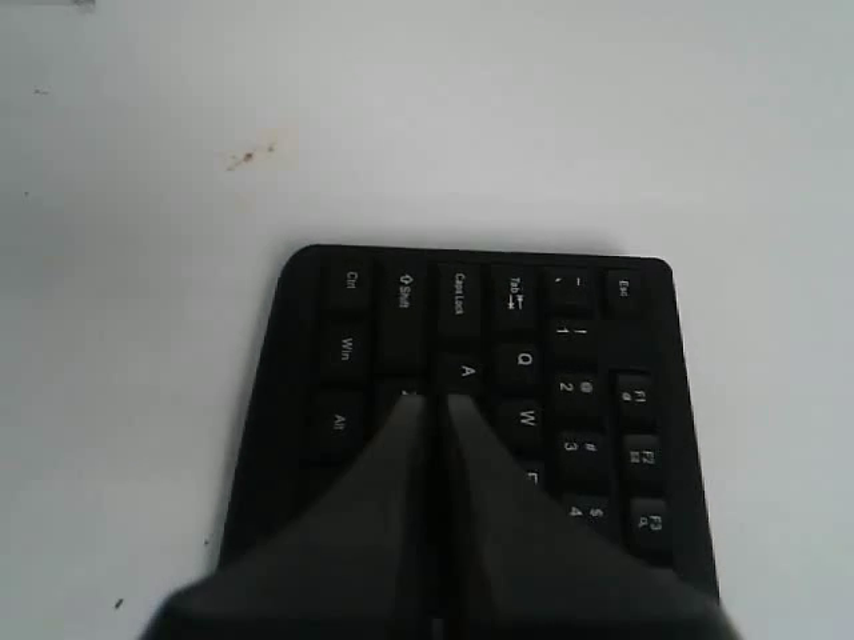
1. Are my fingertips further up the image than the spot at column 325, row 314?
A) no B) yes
A) no
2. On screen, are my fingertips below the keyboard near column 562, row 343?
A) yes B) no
A) yes
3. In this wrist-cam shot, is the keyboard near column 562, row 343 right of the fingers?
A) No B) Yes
B) Yes
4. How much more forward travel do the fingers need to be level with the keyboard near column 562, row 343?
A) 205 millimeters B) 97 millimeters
B) 97 millimeters
